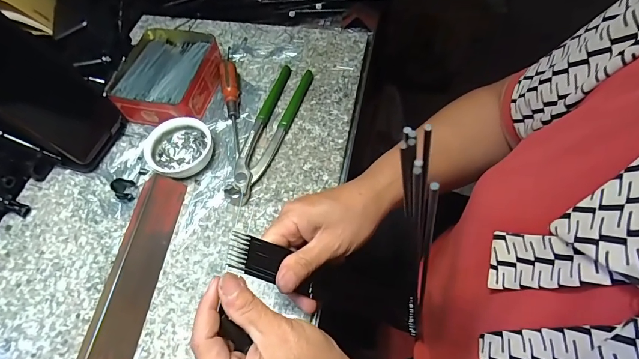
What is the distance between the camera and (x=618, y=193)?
7.57 inches

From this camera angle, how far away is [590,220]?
200mm

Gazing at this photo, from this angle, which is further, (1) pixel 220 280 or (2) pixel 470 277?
(2) pixel 470 277

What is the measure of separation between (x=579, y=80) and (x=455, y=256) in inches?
6.63

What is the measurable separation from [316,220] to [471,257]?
0.132 m

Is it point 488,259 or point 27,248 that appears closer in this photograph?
point 488,259

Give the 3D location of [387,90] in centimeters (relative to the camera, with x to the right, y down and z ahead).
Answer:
(16.9, -22.2, 90.8)

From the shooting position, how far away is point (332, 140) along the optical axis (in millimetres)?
427

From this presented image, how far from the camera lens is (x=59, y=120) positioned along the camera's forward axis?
386mm

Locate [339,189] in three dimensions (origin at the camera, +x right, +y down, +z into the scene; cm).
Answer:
(1.6, 0.8, 30.5)

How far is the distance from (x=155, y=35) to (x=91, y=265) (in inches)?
11.93

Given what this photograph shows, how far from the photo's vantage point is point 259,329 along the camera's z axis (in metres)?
0.234

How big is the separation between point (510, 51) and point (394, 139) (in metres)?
0.703

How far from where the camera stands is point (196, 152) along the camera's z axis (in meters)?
0.418

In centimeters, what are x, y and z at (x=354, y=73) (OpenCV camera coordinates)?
(4.6, -13.9, 47.9)

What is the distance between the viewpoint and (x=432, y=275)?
37.4 cm

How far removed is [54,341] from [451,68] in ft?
4.202

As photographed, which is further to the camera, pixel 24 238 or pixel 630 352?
pixel 24 238

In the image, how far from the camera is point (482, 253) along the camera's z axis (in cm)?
28.0

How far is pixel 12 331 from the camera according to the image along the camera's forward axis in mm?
338

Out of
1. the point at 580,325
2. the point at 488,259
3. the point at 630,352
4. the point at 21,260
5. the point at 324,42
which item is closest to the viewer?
the point at 630,352

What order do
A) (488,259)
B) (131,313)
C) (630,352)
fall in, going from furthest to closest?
(131,313) > (488,259) > (630,352)

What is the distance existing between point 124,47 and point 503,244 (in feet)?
1.742
